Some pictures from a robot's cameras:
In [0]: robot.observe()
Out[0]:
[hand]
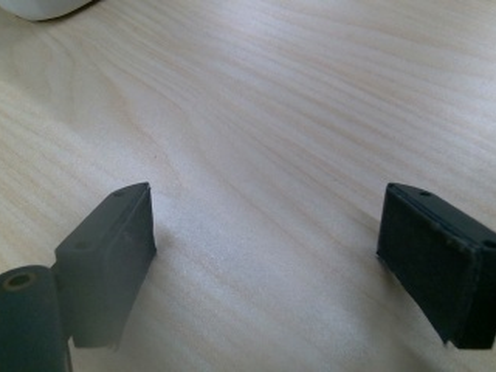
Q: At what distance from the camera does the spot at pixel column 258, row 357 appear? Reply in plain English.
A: Judging by eye, the spot at pixel column 258, row 357 is 9 cm from the camera.
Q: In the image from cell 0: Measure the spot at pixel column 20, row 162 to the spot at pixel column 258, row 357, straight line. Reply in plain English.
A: Taking depth into account, the spot at pixel column 20, row 162 and the spot at pixel column 258, row 357 are 11 cm apart.
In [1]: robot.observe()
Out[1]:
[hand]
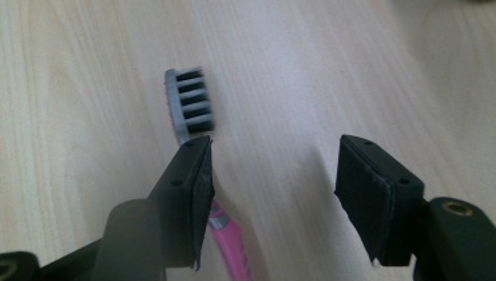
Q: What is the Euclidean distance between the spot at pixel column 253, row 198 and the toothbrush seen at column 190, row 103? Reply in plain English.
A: The segment joining the spot at pixel column 253, row 198 and the toothbrush seen at column 190, row 103 has a length of 5 cm.
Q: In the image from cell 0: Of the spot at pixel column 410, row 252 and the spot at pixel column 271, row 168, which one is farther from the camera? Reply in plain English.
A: As for the spot at pixel column 271, row 168 and the spot at pixel column 410, row 252, the farther away is the spot at pixel column 271, row 168.
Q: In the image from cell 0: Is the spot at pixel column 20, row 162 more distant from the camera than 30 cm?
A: No.
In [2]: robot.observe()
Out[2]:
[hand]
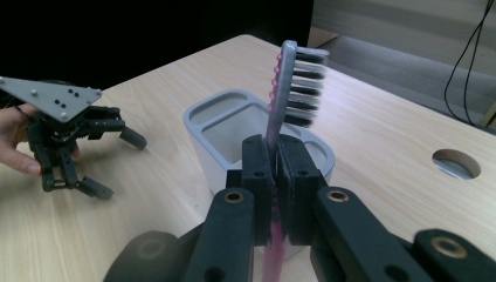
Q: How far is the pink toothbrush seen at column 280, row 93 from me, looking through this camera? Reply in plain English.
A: In this image, the depth of the pink toothbrush seen at column 280, row 93 is roughly 9 cm.
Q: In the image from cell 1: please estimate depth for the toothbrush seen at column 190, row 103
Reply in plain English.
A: Judging by eye, the toothbrush seen at column 190, row 103 is 12 cm from the camera.
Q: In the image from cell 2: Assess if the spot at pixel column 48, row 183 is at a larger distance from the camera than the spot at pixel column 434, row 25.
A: No.
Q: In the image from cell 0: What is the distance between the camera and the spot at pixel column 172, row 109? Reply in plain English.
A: The spot at pixel column 172, row 109 sits 13 cm from the camera.
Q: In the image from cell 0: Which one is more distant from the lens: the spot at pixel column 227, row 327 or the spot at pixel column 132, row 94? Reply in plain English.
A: Looking at the spot at pixel column 227, row 327 and the spot at pixel column 132, row 94, the one further back is the spot at pixel column 132, row 94.
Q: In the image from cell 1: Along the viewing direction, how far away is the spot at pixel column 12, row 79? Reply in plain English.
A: Measured from the camera, the spot at pixel column 12, row 79 is 14 cm away.
